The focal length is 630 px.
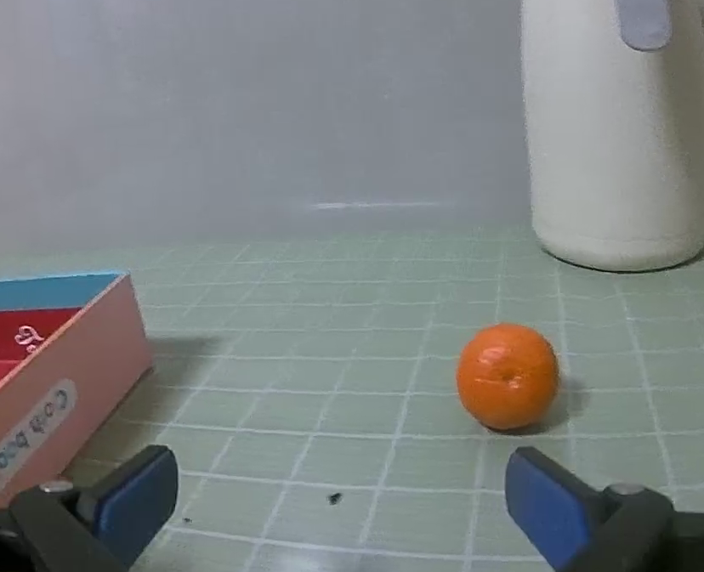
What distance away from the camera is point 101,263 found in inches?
22.16

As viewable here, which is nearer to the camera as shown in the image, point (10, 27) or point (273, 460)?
point (273, 460)

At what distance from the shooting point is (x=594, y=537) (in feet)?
0.250

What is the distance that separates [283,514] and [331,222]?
0.365 m

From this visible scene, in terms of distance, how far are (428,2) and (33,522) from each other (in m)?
0.478

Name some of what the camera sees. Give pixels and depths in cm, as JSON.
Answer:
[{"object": "white thermos jug", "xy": [614, 69], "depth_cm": 32.4}, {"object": "box", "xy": [52, 399], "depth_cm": 25.5}]

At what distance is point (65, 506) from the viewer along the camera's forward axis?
9.0 centimetres

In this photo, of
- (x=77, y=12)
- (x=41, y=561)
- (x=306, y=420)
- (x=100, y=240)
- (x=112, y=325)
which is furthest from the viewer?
(x=100, y=240)

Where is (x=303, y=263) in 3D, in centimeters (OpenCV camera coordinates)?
(-3.6, -1.6, 46.8)

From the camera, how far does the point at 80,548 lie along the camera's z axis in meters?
0.072

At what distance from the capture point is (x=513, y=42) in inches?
18.03

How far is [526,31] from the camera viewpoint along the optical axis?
369mm

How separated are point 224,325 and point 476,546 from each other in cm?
23.9

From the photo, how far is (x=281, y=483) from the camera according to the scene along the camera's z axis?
24.2cm

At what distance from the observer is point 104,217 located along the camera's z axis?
0.632 meters

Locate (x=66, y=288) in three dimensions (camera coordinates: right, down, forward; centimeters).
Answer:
(-16.6, 0.1, 34.3)

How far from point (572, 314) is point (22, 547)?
0.312 metres

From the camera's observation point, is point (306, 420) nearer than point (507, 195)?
Yes
